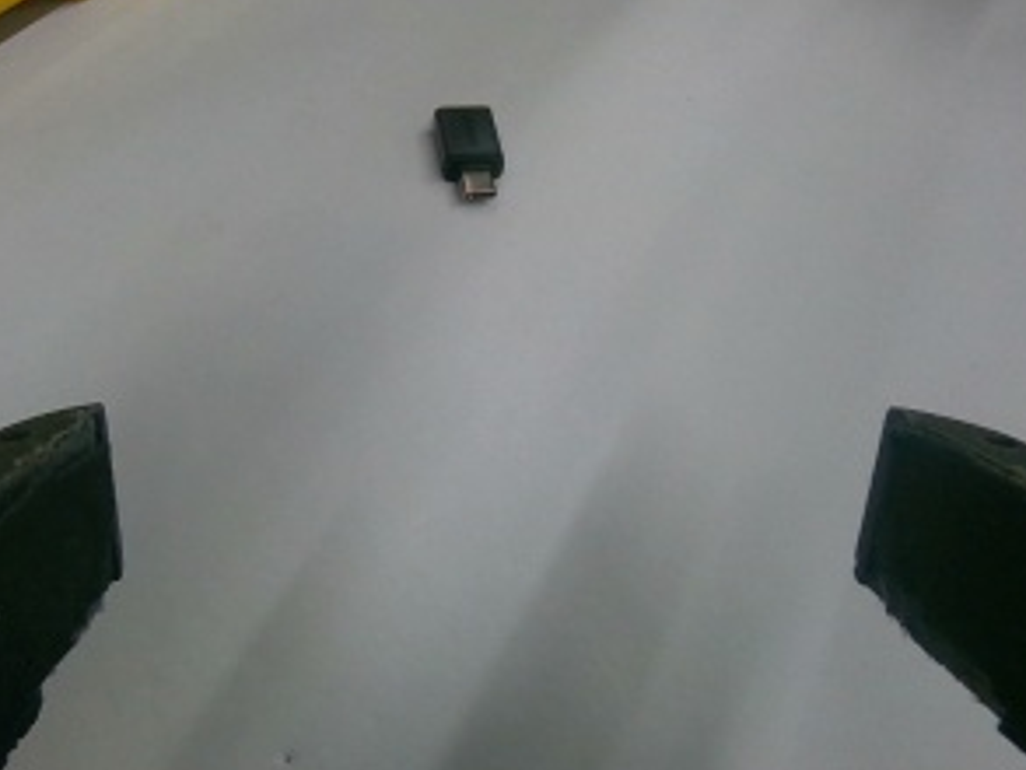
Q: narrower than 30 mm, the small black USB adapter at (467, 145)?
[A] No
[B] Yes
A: B
